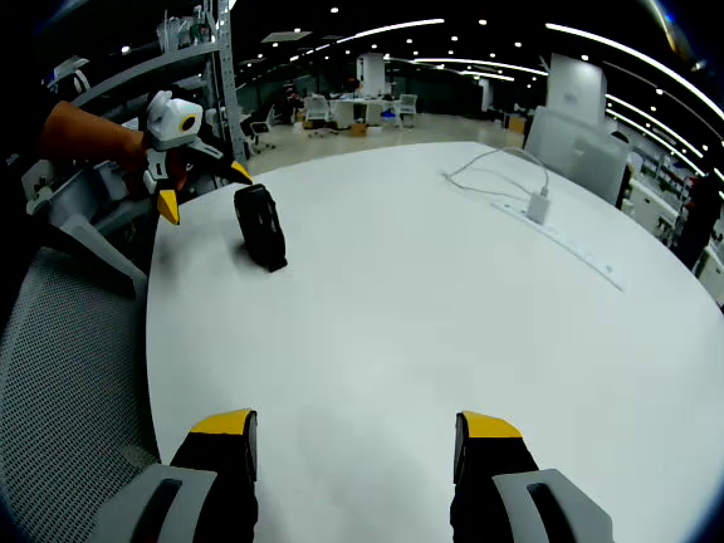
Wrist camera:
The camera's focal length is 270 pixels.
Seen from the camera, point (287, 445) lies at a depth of 0.153 metres.
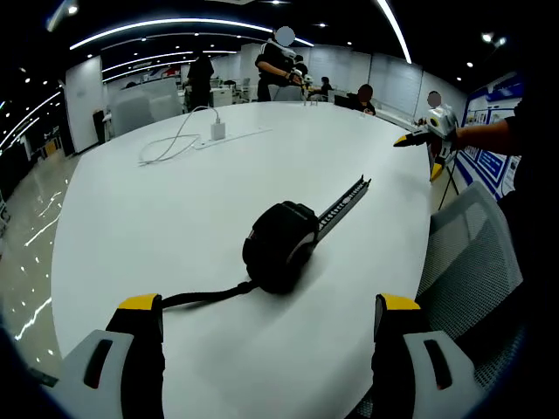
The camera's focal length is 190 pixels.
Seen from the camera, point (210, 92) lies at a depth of 2.652 metres.
